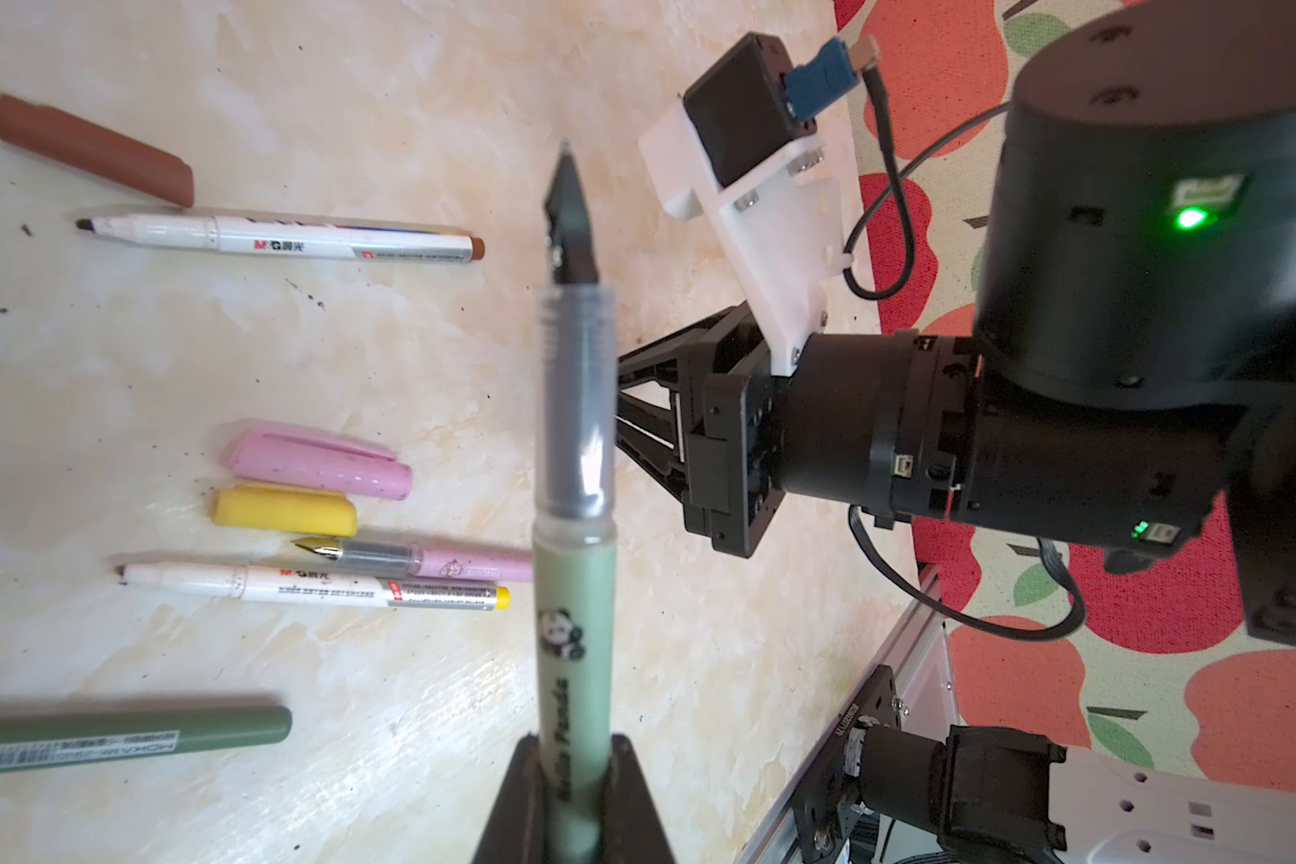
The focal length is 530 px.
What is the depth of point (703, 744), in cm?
32.3
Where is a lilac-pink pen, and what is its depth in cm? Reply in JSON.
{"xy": [428, 559], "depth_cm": 20.1}
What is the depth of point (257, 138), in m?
0.181
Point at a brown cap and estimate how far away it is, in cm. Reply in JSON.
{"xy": [37, 128], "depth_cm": 13.8}
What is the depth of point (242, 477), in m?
0.167
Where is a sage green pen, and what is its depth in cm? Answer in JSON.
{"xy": [574, 852], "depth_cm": 8.1}
